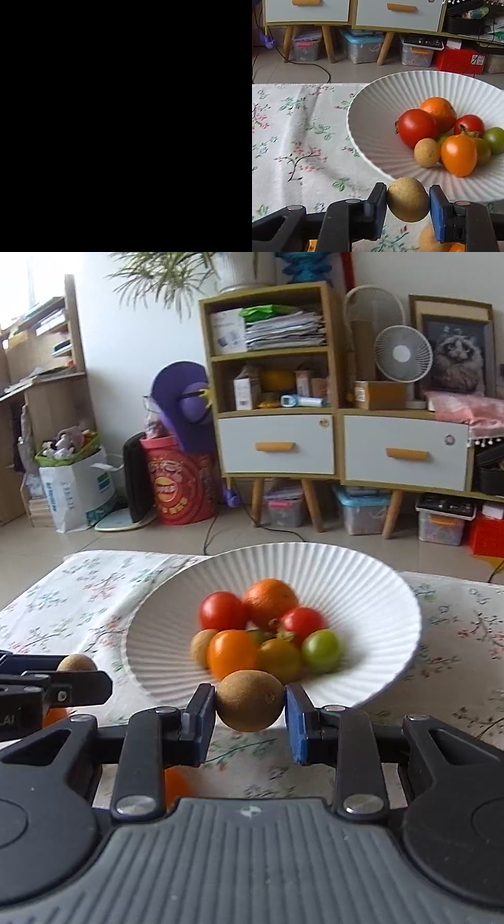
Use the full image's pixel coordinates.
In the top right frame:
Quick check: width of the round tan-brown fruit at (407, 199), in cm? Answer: 2.2
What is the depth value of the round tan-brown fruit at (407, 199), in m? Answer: 0.138
